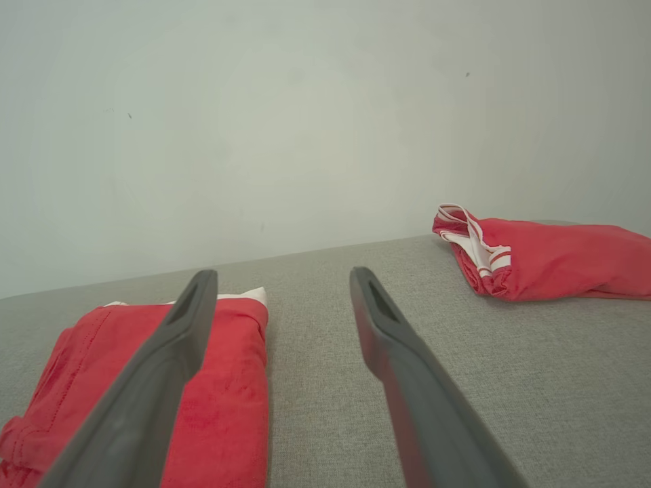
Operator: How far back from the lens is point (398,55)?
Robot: 0.573 metres
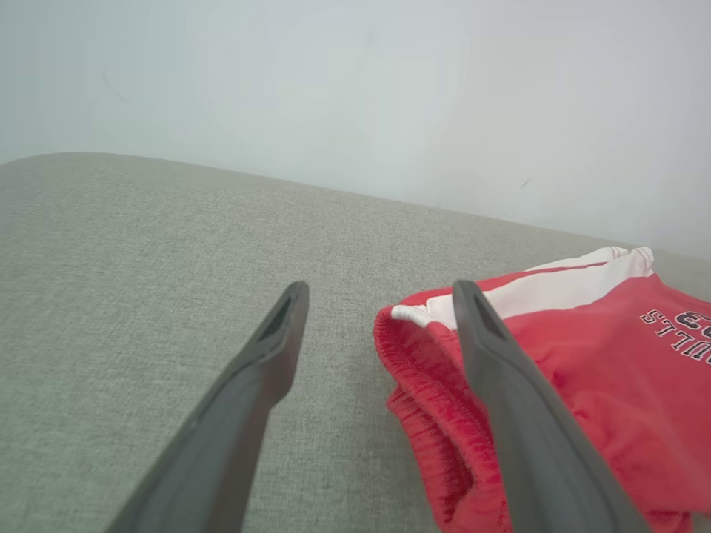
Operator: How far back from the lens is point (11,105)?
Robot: 0.488 metres
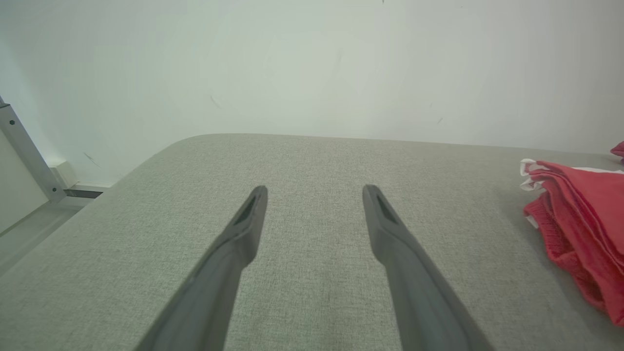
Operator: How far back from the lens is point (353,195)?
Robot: 0.290 metres
